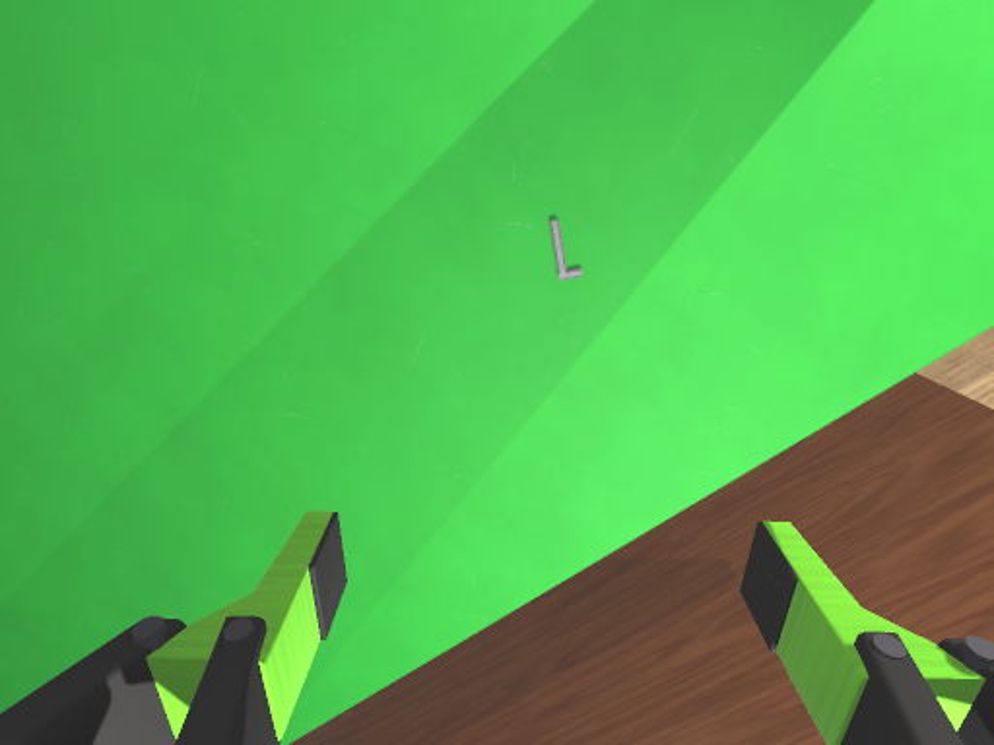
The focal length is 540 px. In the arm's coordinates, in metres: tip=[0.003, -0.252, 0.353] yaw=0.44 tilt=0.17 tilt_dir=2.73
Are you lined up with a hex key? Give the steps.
Hex key: at (562, 255)
Spot straight below the gripper: (562, 324)
Gap right in the picture ≈ -0.002 m
Gap up in the picture ≈ 0.047 m
Picture right, in the arm's axes = (cos(yaw), sin(yaw)) = (cos(0.44), sin(0.44)) = (0.905, 0.426)
Picture up, in the arm's axes = (-sin(yaw), cos(yaw)) = (-0.426, 0.905)
Move = gap right * picture right + gap up * picture up = -0.002 * (0.905, 0.426) + 0.047 * (-0.426, 0.905) = (-0.022, 0.042) m
Target = tip + move = (0.003, -0.252) + (-0.022, 0.042) = (-0.019, -0.210) m
Length of the move = sqrt((-0.022)^2 + 0.042^2) = 0.047 m
Lined up (within 0.02 m)? 0.047 >= 0.02, so no
